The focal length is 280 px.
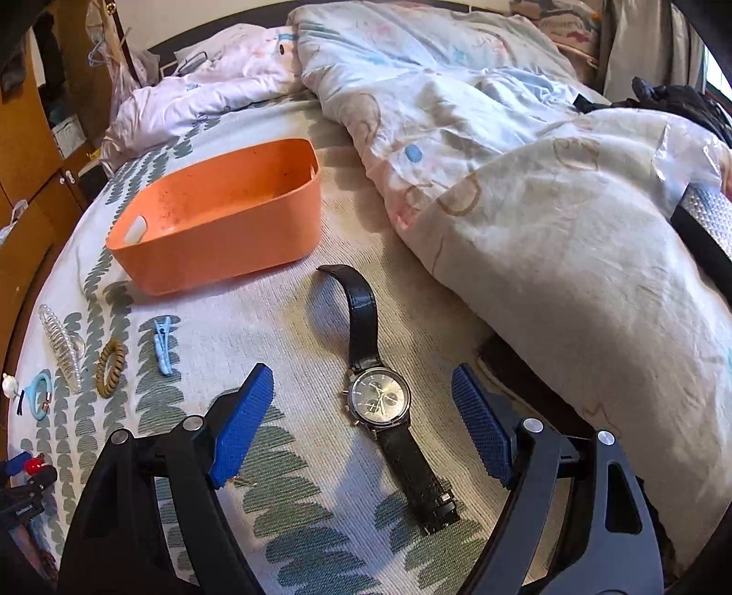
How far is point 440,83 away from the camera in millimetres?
271

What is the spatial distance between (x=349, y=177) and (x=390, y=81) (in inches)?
5.93

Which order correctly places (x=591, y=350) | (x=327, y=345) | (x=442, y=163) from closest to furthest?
(x=591, y=350), (x=327, y=345), (x=442, y=163)

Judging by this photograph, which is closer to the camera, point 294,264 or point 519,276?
point 519,276

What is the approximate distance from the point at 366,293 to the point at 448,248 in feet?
0.198

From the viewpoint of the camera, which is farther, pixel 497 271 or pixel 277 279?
pixel 277 279

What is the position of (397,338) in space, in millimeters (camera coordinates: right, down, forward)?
(24, 30, 187)

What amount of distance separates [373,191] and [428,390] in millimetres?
208

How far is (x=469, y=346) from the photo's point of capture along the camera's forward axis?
0.184 m

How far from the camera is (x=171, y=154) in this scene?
1.607 ft

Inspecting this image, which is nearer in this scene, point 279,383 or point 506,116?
point 279,383

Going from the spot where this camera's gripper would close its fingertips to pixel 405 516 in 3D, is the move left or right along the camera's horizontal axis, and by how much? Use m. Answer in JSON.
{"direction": "right", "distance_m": 0.022}

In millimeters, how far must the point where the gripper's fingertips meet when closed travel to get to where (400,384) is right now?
49

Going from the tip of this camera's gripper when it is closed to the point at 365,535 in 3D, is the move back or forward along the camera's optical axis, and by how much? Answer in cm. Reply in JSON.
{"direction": "back", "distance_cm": 2.1}

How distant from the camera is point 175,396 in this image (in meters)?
0.157

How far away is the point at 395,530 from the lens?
0.110 meters

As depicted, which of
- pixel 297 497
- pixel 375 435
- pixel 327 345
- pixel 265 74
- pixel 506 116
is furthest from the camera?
pixel 265 74

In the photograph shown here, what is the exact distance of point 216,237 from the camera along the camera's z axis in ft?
0.591

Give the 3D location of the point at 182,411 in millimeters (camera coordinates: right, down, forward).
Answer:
(-120, 79, 150)

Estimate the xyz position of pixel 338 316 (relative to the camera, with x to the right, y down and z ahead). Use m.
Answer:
(-0.016, 0.016, 0.200)

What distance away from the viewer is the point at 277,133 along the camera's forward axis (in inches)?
18.09

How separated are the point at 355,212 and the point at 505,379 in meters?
0.199

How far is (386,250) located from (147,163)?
68.2cm

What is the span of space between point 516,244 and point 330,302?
5.22 inches

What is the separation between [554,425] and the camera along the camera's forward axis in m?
0.143

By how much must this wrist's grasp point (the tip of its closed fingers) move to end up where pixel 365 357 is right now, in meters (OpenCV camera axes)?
(0.001, 0.004, 0.046)

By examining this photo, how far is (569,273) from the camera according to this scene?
10.8 cm
